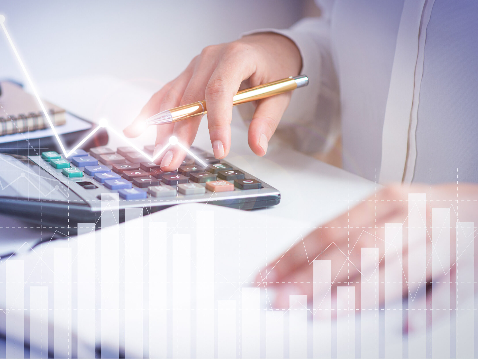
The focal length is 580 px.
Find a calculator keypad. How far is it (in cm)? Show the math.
Pixel: (148, 173)
Endpoints: (41, 156), (260, 183)
Apparent size = √((260 - 41)² + (183 - 156)²) = 221 px
True size ≈ 15.0 cm
Depth = focal length × true size / apparent size = 580 × 15.0 / 221 = 39.4 cm
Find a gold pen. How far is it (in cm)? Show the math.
Pixel: (237, 100)
Endpoints: (145, 122), (307, 79)
Apparent size = √((307 - 145)² + (122 - 79)²) = 168 px
True size ≈ 13.1 cm
Depth = focal length × true size / apparent size = 580 × 13.1 / 168 = 45.2 cm
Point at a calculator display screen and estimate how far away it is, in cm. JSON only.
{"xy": [13, 177], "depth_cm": 36.7}
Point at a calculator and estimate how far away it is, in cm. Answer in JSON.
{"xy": [97, 182], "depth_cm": 38.1}
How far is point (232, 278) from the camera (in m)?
0.326
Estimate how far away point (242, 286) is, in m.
0.322
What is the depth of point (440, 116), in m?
0.449
